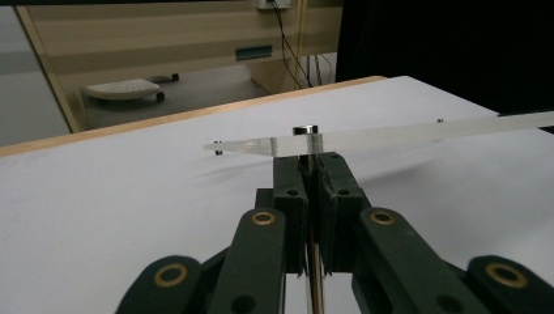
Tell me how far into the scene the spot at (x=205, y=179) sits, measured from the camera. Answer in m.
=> That's 0.305m.
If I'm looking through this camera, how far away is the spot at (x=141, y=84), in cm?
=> It's roughly 170.1cm from the lens.
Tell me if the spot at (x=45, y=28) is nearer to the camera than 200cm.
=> yes
